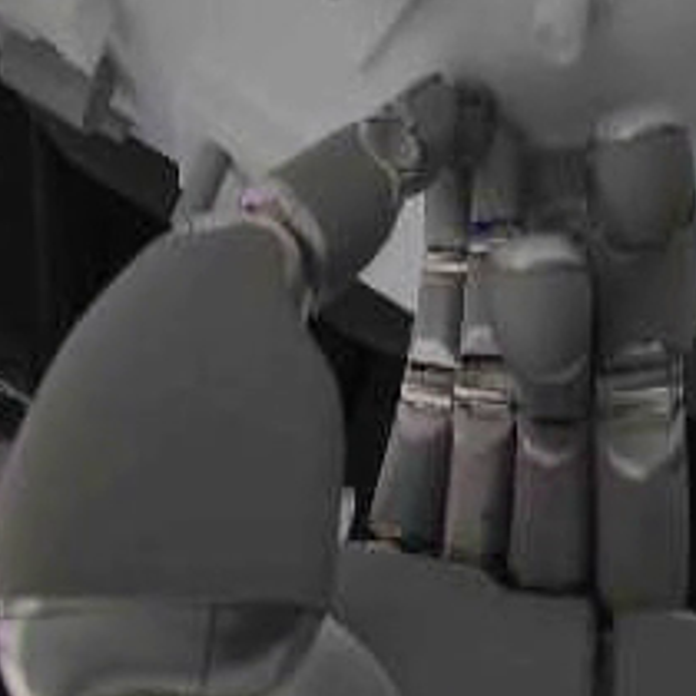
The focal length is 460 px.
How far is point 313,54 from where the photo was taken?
12.1 centimetres

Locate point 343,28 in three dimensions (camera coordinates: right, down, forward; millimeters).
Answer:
(-1, -66, 103)

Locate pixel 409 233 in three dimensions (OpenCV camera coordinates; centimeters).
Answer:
(3.1, -4.7, 22.4)

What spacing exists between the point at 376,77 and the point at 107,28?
0.407ft

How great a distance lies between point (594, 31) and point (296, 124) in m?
0.118

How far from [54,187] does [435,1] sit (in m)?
1.431

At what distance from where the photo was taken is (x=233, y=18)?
121 mm

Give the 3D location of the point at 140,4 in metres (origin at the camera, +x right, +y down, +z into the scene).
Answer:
(-0.079, -0.101, 0.137)

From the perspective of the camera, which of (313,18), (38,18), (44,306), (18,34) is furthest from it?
(44,306)

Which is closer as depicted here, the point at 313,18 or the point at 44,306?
the point at 313,18

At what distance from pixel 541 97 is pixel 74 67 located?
0.213 meters

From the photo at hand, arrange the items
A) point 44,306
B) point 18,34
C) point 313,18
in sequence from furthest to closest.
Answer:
point 44,306 > point 18,34 > point 313,18

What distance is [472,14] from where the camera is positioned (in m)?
0.089

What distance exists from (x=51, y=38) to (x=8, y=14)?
2.4 cm

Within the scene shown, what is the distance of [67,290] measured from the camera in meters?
1.272

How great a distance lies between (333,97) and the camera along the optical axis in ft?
0.458

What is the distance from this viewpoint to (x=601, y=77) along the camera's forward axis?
3.35 inches

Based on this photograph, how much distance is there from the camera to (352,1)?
92mm

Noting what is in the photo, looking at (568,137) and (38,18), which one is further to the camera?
(38,18)

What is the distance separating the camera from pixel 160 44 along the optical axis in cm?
15.9

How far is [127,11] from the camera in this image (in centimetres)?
14.4

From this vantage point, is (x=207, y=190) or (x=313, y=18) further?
(x=207, y=190)
